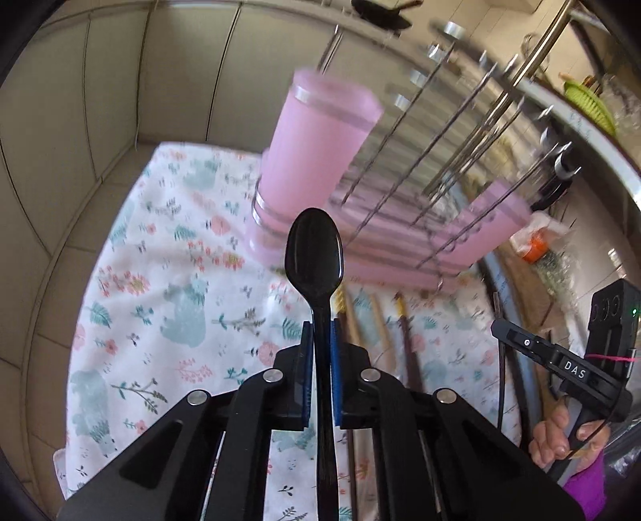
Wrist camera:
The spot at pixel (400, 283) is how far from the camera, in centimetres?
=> 29.2 centimetres
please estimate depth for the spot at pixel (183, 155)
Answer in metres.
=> 0.258 metres
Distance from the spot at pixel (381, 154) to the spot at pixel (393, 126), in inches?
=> 6.7 inches
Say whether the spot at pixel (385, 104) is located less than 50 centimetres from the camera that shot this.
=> Nope
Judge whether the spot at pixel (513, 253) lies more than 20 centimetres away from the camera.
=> Yep
